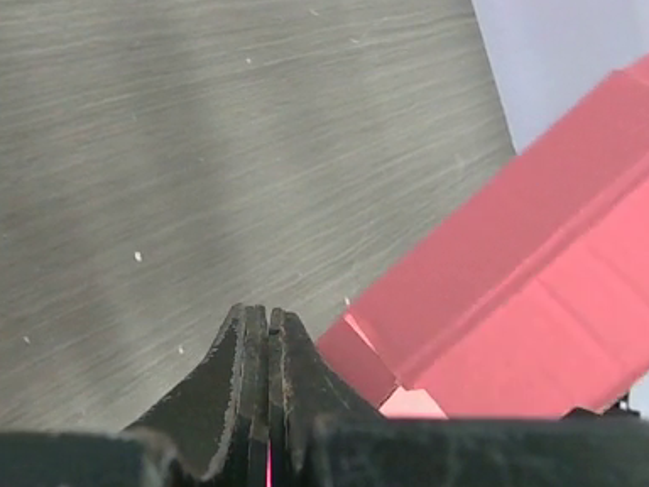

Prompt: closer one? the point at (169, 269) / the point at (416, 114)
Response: point at (169, 269)

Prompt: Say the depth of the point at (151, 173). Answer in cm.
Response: 39.6

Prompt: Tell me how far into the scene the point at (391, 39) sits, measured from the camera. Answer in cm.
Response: 60.8

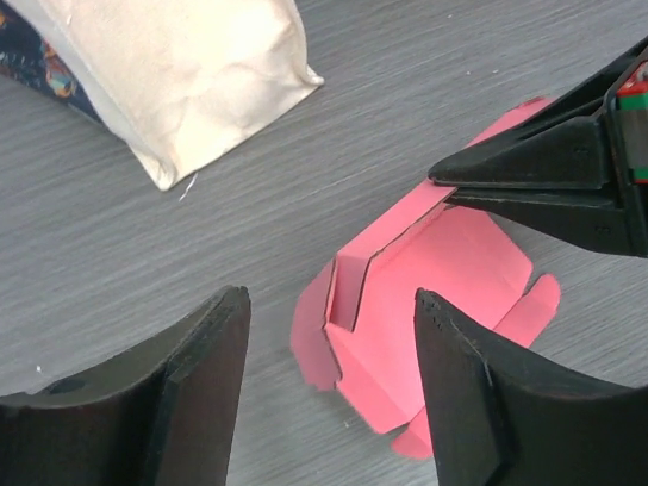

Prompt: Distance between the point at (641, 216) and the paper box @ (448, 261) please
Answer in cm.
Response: 16.6

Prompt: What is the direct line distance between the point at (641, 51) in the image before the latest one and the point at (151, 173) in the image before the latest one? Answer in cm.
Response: 54.7

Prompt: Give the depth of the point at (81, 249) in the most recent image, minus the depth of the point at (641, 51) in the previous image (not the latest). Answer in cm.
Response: -35.6

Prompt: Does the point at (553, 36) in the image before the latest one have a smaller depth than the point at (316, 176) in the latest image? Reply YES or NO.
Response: NO.

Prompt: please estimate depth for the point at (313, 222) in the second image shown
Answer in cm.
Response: 33.6

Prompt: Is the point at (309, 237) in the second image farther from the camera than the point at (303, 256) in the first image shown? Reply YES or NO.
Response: NO.

